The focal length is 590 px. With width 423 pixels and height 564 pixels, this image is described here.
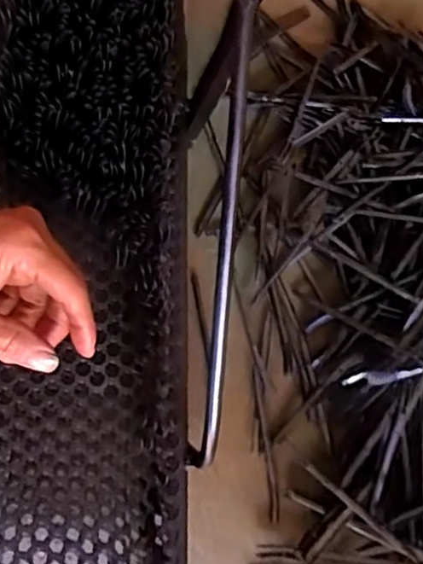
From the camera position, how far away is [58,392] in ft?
1.180

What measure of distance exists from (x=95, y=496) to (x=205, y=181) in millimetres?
238

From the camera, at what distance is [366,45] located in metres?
0.506

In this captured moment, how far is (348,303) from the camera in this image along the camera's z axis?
47.2 cm

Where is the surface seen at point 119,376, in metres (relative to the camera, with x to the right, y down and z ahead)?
(-0.056, 0.053, 0.370)

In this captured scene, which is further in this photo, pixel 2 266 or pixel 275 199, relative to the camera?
pixel 275 199

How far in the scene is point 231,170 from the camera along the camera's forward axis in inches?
11.18

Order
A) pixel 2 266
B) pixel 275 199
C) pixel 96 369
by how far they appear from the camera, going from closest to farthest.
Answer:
pixel 2 266 < pixel 96 369 < pixel 275 199

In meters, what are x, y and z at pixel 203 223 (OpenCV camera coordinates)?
(-0.007, -0.048, 0.475)

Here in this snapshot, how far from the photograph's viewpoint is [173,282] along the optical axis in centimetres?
38.5

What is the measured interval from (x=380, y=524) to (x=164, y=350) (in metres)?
0.185

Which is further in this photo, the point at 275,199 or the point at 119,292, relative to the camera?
the point at 275,199

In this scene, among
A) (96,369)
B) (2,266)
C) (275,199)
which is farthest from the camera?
(275,199)

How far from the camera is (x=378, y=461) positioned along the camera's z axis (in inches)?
18.08

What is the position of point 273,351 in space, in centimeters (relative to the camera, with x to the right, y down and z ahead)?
(4.1, 4.5, 47.3)

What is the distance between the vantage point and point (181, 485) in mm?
369

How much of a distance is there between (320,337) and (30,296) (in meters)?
0.230

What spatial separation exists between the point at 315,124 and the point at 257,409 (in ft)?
0.726

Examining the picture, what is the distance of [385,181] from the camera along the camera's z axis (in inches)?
18.39

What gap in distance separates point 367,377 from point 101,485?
0.647 ft

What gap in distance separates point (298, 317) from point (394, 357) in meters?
0.067

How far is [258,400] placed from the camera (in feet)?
1.524
